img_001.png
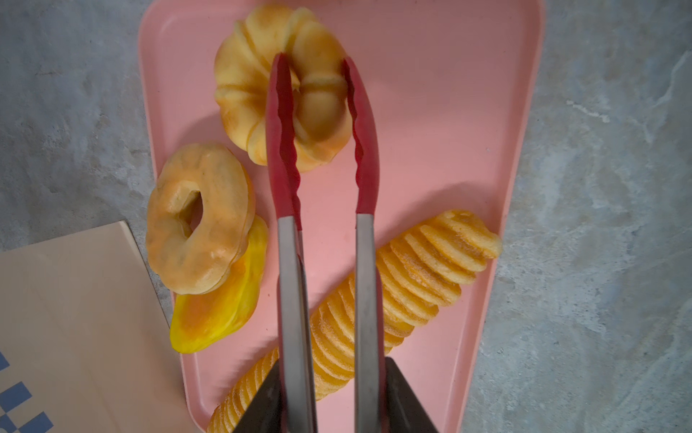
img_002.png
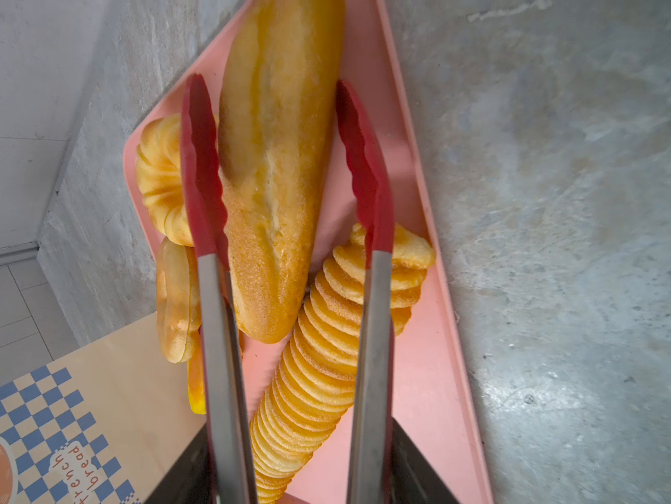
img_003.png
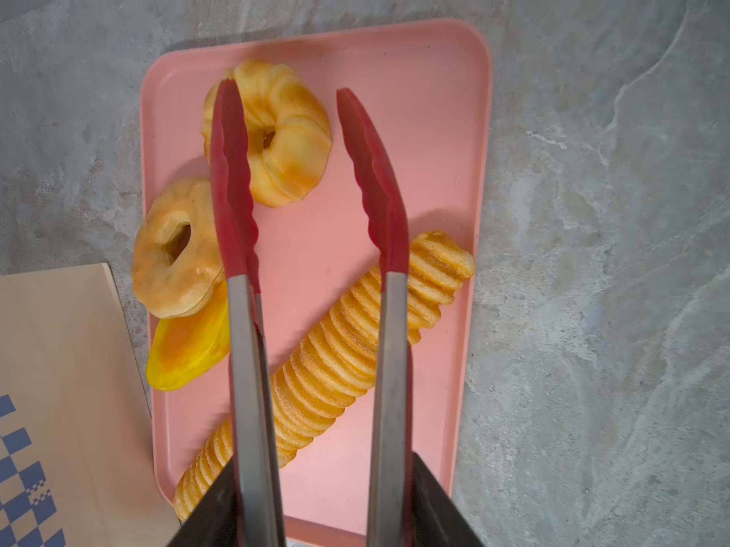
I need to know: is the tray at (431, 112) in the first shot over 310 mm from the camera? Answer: No
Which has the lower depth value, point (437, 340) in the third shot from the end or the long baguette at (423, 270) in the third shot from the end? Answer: long baguette at (423, 270) in the third shot from the end
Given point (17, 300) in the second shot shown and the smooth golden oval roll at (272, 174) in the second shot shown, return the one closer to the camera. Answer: smooth golden oval roll at (272, 174) in the second shot shown
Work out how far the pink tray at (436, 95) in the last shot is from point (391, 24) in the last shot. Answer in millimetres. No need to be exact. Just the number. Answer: 55
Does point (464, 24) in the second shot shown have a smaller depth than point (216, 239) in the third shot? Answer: Yes
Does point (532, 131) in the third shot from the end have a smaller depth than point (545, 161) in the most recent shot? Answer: Yes
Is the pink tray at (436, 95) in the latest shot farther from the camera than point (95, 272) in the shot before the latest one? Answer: No
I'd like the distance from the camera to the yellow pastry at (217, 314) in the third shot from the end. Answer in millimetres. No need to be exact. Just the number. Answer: 187
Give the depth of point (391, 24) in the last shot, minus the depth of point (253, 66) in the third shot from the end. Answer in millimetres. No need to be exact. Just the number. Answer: 92
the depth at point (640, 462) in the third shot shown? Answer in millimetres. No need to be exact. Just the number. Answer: 237
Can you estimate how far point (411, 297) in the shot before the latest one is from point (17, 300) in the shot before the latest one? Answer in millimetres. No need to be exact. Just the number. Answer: 845
